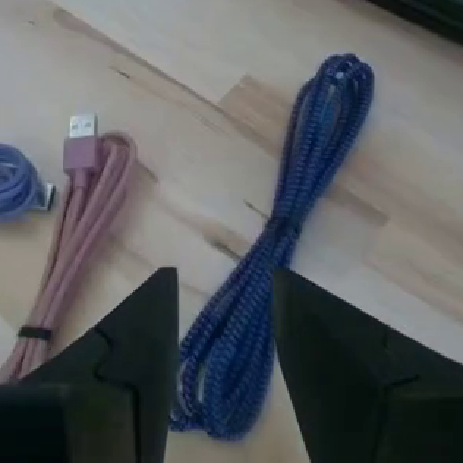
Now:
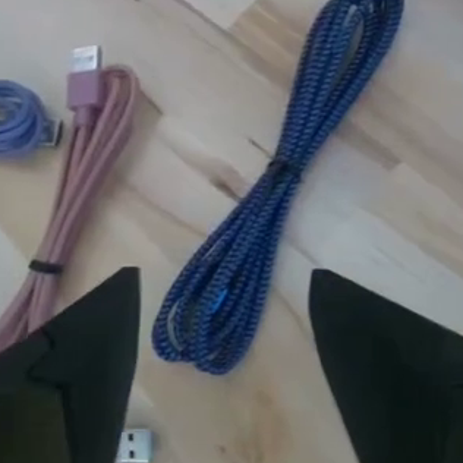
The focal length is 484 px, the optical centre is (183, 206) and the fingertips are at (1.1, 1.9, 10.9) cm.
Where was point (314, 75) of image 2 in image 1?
[305, 140]
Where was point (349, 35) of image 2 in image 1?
[331, 110]
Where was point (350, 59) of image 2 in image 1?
[334, 128]
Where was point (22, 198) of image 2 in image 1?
[9, 264]
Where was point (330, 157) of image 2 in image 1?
[322, 216]
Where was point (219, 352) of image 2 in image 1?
[231, 416]
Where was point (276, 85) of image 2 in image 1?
[266, 153]
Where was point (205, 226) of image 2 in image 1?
[207, 286]
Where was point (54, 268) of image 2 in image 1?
[47, 334]
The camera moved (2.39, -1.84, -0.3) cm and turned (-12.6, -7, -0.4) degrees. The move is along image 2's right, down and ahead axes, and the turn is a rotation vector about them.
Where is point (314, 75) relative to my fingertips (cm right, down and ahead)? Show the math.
Same point in image 1: (305, 140)
Lens distortion: small
Without the rotation = (305, 140) rotated by (12.6, 7, 0.4) degrees = (381, 22)
Parallax in x = 381 - 314 = 67 px
Pixels from centre = 381 - 183 = 198 px
Depth = (focal length * move right - pixels from centre * move ahead) / parallax = (484 * 2.39 - 198 * (-0.3)) / 67 = (1156.76 - (-59.4)) / 67 = 1216.16 / 67 = 18.2 cm
Right of the camera = (x - centre x) * depth / focal length = (314 - 183) * 18.2 / 484 = 4.9 cm
Down from the camera = (y - centre y) * depth / focal length = (75 - 206) * 18.2 / 484 = -4.9 cm
From the fingertips = (right, down, depth) - fingertips = (4.9, -4.9, 18.2) - (1.1, 1.9, 10.9) = (3.8, -6.8, 7.3) cm
Is that point where the fingertips would close? no
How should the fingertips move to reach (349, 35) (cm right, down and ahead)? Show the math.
Same point in image 1: (331, 110)
Lens distortion: small
Without the rotation = (331, 110) rotated by (12.6, 7, 0.4) degrees = (414, -14)
Parallax in x = 414 - 349 = 65 px
Pixels from centre = 414 - 183 = 231 px
Depth = (focal length * move right - pixels from centre * move ahead) / parallax = (484 * 2.39 - 231 * (-0.3)) / 65 = (1156.76 - (-69.3)) / 65 = 1226.06 / 65 = 18.9 cm
Right of the camera = (x - centre x) * depth / focal length = (349 - 183) * 18.9 / 484 = 6.5 cm
Down from the camera = (y - centre y) * depth / focal length = (35 - 206) * 18.9 / 484 = -6.7 cm
From the fingertips = (right, down, depth) - fingertips = (6.5, -6.7, 18.9) - (1.1, 1.9, 10.9) = (5.4, -8.6, 8.0) cm
Is that point where the fingertips would close? no
